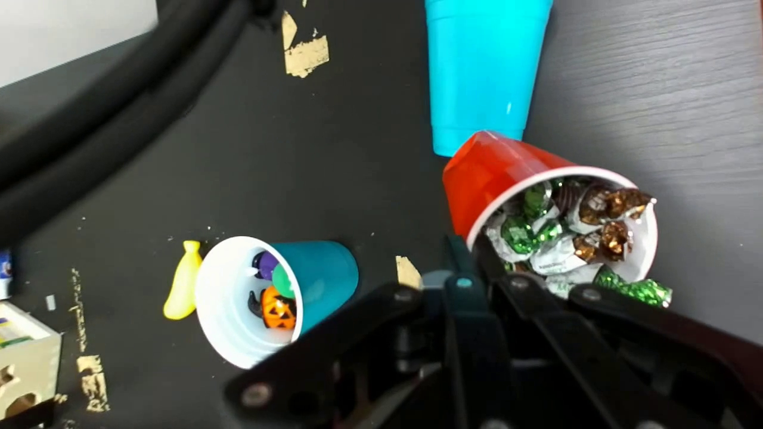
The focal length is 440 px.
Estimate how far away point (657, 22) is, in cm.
29.7
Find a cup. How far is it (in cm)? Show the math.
Pixel: (486, 31)
Edge pixels: (430, 78), (534, 78)
Span in pixels = 534 - 430 = 104 px
Real span ≈ 7.3 cm
Distance = focal length · real span / span in pixels = 440 · 7.3 / 104 = 30.9 cm
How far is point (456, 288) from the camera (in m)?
0.126
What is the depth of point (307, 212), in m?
0.436
